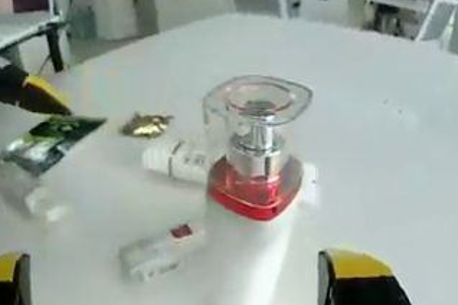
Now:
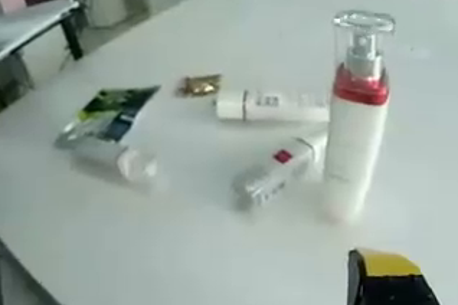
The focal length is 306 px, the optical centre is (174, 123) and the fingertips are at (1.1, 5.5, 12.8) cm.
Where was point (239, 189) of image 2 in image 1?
[124, 260]
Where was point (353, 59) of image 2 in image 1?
[238, 155]
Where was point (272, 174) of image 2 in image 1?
[162, 252]
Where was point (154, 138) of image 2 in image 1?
[76, 178]
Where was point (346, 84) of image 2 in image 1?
[227, 186]
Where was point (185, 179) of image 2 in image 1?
[85, 231]
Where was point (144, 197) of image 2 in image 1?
[42, 243]
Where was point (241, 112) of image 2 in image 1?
[166, 167]
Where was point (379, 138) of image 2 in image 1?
[282, 244]
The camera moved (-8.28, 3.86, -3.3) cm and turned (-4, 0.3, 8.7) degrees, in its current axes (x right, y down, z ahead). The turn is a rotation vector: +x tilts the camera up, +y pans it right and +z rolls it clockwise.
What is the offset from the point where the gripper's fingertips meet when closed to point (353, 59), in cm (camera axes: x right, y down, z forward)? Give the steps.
Same point in image 1: (238, 155)
Lens distortion: too large to triangulate
Depth ≈ 15.7 cm
Right of the camera ≈ 10.7 cm
Down from the camera ≈ -3.8 cm
Offset = (right, down, depth) - fingertips = (10.7, -3.8, 15.7) - (1.1, 5.5, 12.8) = (9.6, -9.3, 2.9) cm
Is that point where the fingertips would close? no
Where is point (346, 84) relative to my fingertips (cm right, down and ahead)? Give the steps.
Same point in image 1: (227, 186)
Lens distortion: too large to triangulate
Depth ≈ 16.4 cm
Right of the camera ≈ 10.5 cm
Down from the camera ≈ -2.4 cm
Offset = (right, down, depth) - fingertips = (10.5, -2.4, 16.4) - (1.1, 5.5, 12.8) = (9.4, -7.9, 3.6) cm
Is that point where the fingertips would close? no
